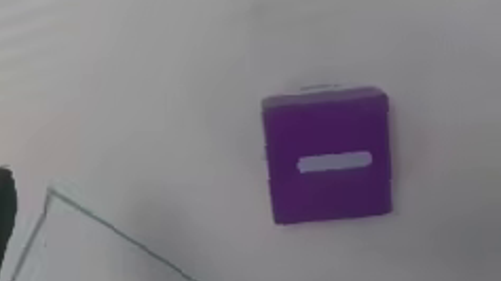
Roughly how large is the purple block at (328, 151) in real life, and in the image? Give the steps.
Physical size ~ 3.2 cm
Opposite edges: (323, 91), (335, 219)
Size in pixels = sqrt((335 - 323)**2 + (219 - 91)**2) = 129 px
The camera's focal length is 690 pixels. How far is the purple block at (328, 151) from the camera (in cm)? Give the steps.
Depth = focal length * physical size / size in pixels = 690 * 3.2 / 129 = 17.1 cm
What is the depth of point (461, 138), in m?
0.178
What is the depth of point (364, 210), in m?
0.170
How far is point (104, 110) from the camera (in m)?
0.179
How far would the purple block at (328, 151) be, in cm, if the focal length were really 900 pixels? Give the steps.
Depth = focal length * physical size / size in pixels = 900 * 3.2 / 129 = 22.3 cm
